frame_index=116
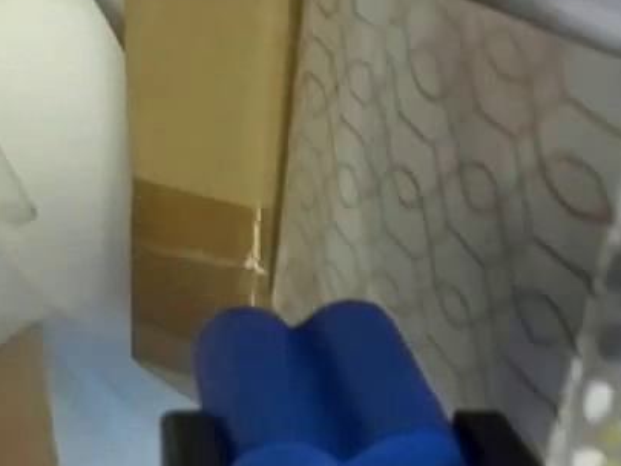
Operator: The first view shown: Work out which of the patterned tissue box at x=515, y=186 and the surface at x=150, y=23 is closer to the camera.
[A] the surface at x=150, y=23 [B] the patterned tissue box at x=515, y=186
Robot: B
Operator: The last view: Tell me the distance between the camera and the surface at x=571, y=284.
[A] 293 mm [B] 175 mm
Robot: B
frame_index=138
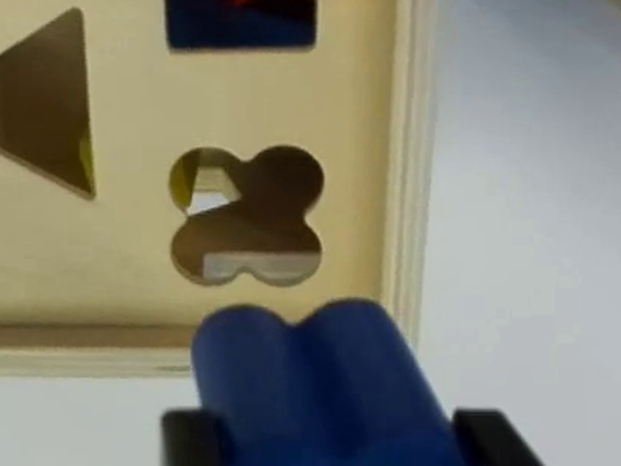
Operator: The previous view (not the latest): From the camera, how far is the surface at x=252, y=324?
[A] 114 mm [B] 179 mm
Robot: B
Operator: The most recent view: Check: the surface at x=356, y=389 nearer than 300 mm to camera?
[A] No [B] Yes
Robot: B
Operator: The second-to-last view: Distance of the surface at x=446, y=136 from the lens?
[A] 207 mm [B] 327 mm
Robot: A
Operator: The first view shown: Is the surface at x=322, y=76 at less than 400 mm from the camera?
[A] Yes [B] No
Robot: A
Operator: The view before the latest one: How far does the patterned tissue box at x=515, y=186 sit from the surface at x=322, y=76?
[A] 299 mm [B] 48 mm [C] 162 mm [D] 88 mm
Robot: D
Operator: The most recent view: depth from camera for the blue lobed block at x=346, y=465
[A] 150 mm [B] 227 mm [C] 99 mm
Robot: A
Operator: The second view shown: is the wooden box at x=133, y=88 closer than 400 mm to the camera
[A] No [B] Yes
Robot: B
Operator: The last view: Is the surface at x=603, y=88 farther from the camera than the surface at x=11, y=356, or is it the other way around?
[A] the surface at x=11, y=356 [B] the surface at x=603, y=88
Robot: B
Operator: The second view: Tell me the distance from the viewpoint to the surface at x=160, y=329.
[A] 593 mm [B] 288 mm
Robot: B
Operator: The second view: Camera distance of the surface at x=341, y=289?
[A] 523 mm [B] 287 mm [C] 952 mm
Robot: B
